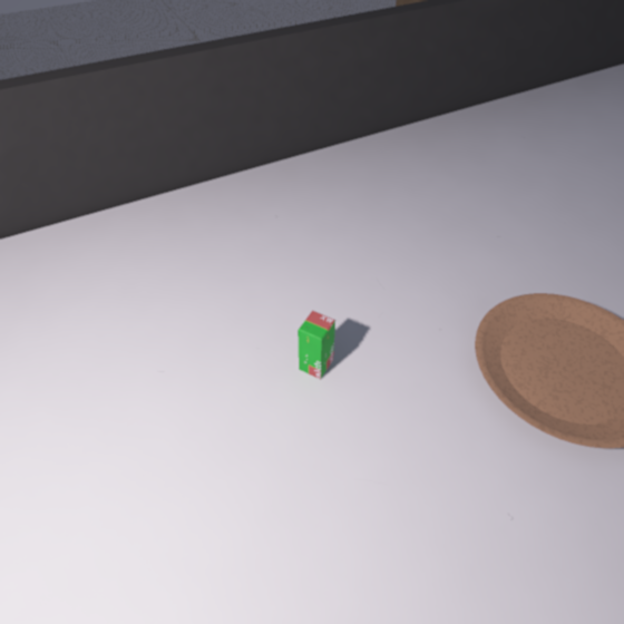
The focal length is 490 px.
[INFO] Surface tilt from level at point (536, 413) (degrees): 23°
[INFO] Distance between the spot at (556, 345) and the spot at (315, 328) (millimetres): 201mm
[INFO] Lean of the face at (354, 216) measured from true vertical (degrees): 90°
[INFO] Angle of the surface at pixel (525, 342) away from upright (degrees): 90°
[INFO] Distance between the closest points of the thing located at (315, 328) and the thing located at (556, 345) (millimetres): 109mm
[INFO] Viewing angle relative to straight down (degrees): 41°
